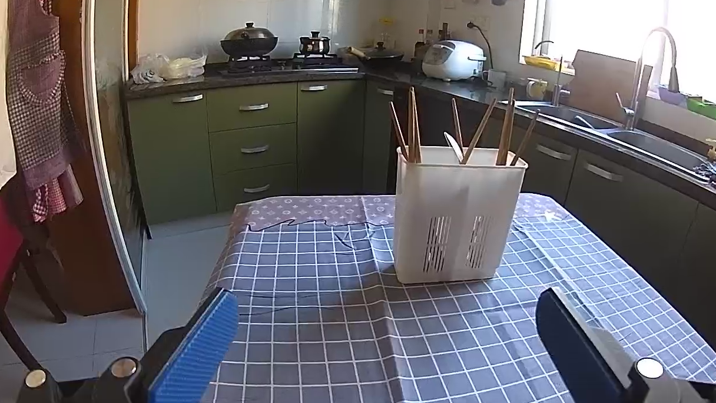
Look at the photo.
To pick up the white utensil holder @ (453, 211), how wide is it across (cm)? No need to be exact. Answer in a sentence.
The white utensil holder @ (453, 211) is approximately 14 centimeters in width.

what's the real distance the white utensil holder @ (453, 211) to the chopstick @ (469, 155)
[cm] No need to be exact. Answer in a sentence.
The vector from the white utensil holder @ (453, 211) to the chopstick @ (469, 155) has a length of 7 centimeters.

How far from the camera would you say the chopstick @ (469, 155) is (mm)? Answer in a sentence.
The z-distance from the camera to the chopstick @ (469, 155) is 403 millimeters.

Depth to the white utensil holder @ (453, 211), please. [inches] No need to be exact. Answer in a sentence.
In this image, the depth of the white utensil holder @ (453, 211) is roughly 16 inches.

